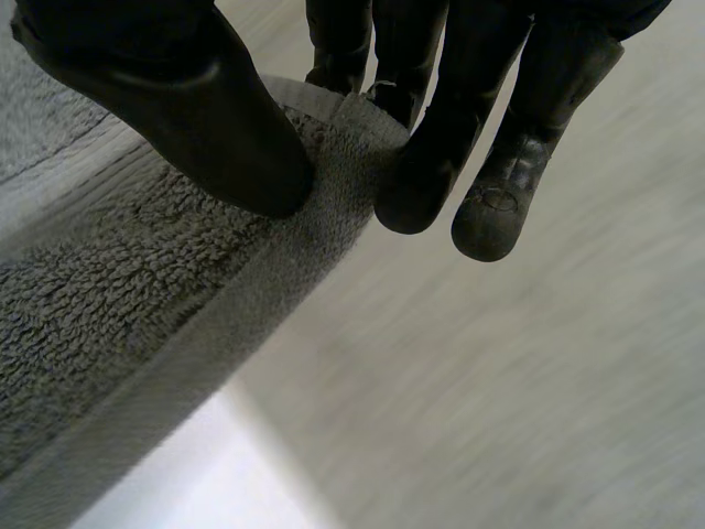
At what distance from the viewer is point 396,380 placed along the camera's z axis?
564mm

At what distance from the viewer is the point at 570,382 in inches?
20.72

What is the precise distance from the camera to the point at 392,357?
0.562m

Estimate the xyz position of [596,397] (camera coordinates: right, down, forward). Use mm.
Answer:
(301, 166, 523)

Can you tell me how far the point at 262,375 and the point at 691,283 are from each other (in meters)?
0.538

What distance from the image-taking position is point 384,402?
569mm

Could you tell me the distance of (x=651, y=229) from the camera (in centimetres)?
49.6

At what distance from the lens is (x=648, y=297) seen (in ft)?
1.649

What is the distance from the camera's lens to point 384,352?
0.563 metres

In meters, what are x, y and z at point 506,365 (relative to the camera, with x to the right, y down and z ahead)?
(0.196, 0.130, 0.538)

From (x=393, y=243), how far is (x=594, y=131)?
0.265 metres

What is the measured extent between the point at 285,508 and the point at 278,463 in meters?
0.059

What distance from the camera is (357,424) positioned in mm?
579

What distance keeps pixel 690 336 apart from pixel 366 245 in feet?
1.291

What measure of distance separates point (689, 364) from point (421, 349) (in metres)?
0.309

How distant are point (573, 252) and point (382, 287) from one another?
23.1 centimetres

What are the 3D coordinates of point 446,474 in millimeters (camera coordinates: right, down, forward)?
(128, 279, 564)

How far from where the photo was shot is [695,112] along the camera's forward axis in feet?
1.568
